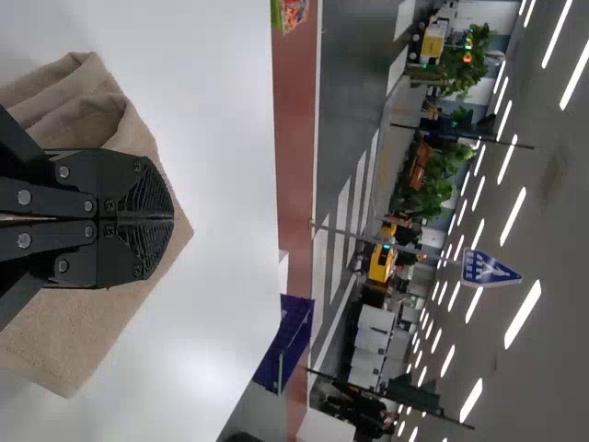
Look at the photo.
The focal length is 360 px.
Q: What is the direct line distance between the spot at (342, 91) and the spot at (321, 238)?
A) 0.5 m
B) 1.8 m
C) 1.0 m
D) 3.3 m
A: B) 1.8 m
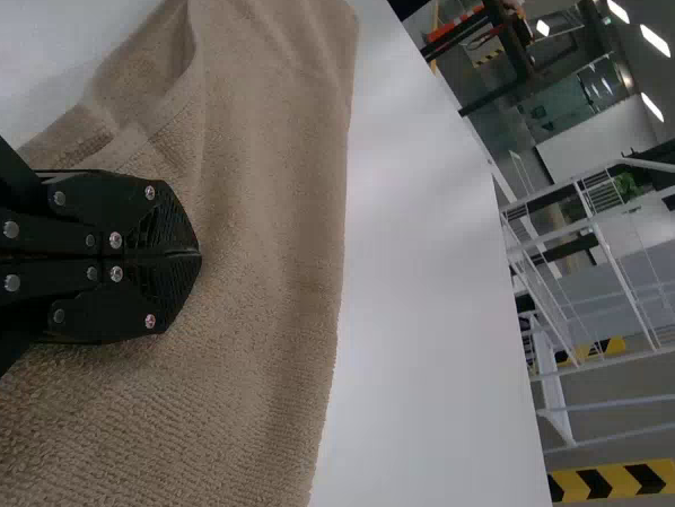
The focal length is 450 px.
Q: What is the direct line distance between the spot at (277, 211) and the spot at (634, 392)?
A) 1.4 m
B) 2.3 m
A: B) 2.3 m
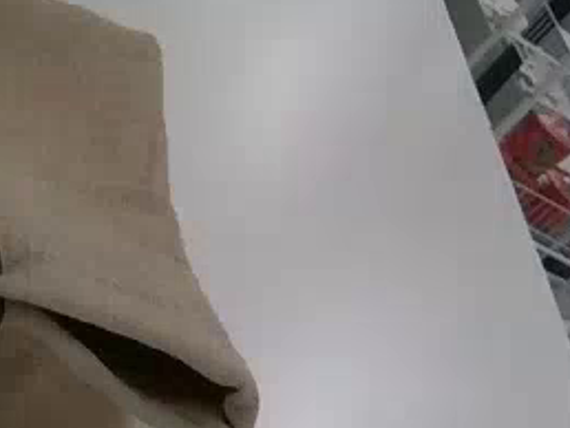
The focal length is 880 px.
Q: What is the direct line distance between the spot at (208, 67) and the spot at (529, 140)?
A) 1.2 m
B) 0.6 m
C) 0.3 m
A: A) 1.2 m
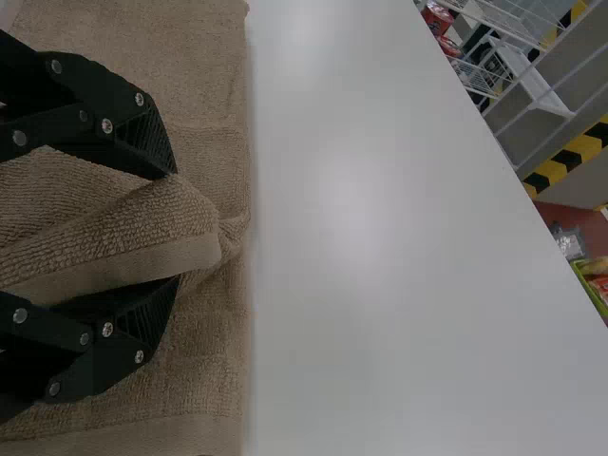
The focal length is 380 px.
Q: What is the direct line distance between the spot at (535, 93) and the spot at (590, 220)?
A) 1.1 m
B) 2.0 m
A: A) 1.1 m
